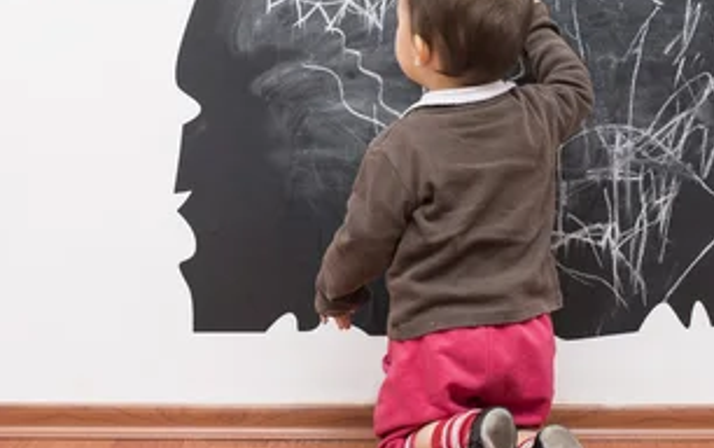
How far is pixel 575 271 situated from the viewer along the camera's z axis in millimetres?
2069

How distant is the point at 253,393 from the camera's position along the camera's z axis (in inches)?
82.2

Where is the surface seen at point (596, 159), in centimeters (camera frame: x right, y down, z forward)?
(34, -9, 204)

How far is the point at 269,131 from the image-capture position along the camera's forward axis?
6.66 feet

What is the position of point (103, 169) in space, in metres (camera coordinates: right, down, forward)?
(-0.36, -0.08, 2.03)

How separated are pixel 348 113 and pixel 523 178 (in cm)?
28

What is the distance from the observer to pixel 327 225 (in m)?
2.05

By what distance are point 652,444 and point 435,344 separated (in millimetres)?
400

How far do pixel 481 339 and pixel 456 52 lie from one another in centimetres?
38

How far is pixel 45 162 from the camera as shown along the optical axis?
203cm

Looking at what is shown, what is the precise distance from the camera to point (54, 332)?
81.8 inches

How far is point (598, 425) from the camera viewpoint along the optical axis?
6.91ft

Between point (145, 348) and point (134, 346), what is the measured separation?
0.02m

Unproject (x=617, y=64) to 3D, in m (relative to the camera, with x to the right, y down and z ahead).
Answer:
(0.36, -0.22, 2.02)

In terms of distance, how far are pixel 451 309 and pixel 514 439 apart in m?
0.19

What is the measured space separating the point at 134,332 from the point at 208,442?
191 millimetres

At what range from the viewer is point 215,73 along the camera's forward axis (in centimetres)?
201

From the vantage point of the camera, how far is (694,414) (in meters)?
2.10
